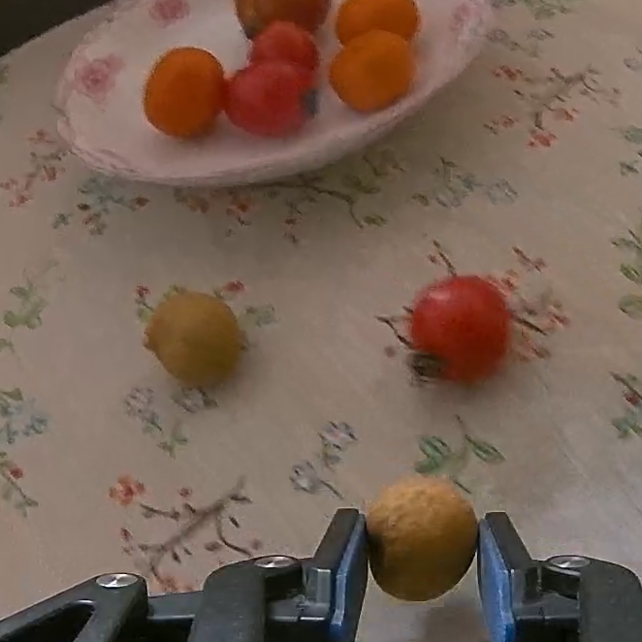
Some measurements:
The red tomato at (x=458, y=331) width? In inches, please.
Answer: 1.0 in.
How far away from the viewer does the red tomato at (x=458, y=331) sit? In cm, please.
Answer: 18.9 cm.
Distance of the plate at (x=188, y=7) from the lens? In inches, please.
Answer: 12.2 in.
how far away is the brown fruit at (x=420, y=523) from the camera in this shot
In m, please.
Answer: 0.152 m.
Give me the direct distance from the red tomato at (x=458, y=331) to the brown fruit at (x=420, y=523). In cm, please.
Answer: 5.7 cm.
